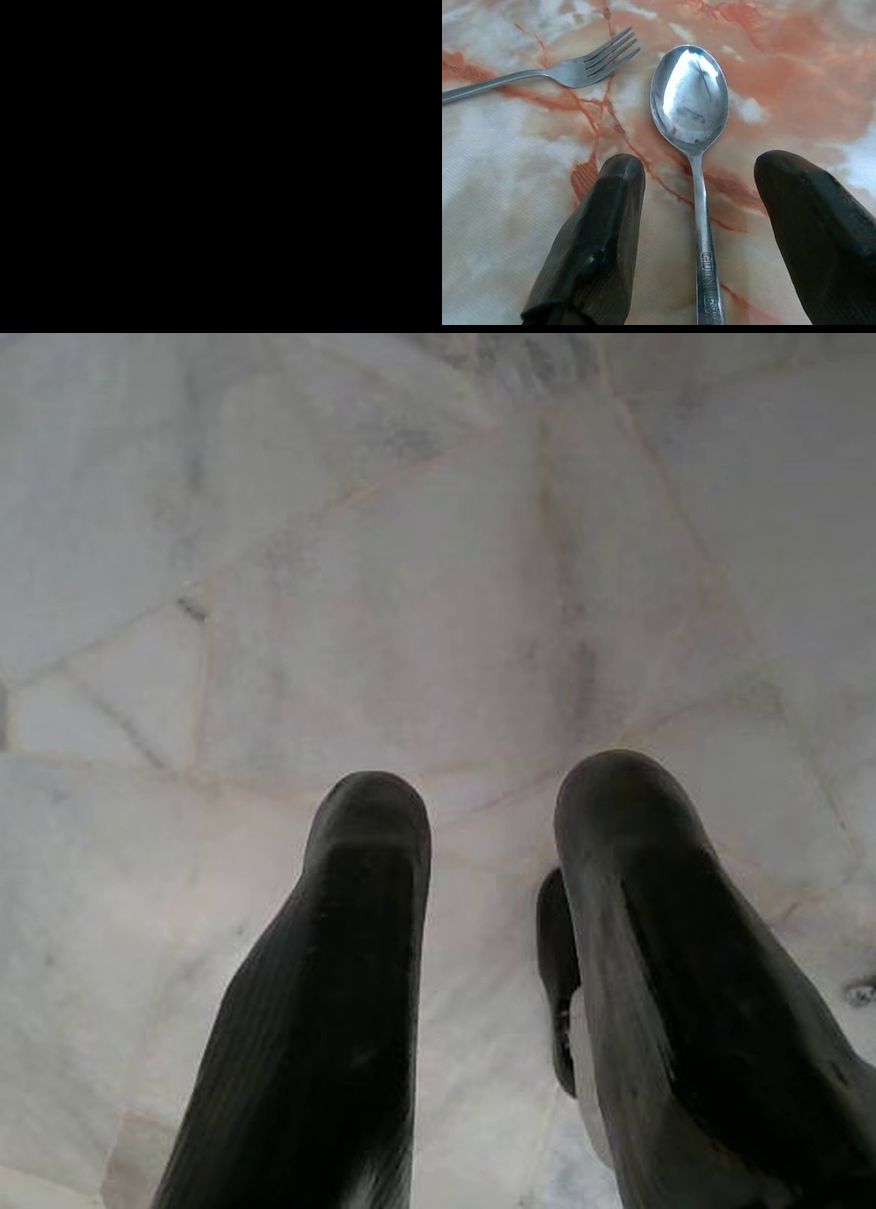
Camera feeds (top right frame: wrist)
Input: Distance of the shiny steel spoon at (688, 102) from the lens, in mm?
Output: Somewhere near 135 millimetres.
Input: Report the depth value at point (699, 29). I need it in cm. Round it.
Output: Its depth is about 18 centimetres.
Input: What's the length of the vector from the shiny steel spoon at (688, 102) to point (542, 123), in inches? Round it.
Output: About 3 inches apart.
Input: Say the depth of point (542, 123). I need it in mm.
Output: It's roughly 149 millimetres from the lens.
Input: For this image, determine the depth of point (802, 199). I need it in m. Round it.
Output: About 0.07 metres from the camera.
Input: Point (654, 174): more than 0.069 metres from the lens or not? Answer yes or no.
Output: yes
